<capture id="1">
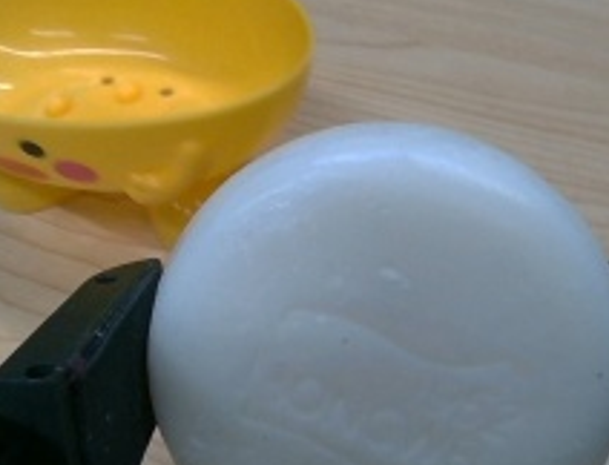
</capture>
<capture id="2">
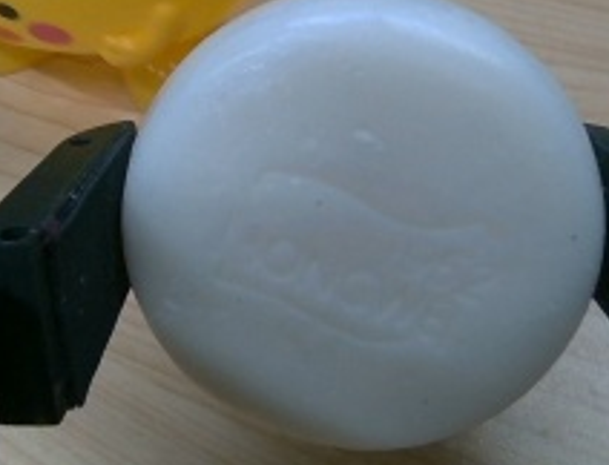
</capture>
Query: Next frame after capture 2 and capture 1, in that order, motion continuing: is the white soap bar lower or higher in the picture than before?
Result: lower
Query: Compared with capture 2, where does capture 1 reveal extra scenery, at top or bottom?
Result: top
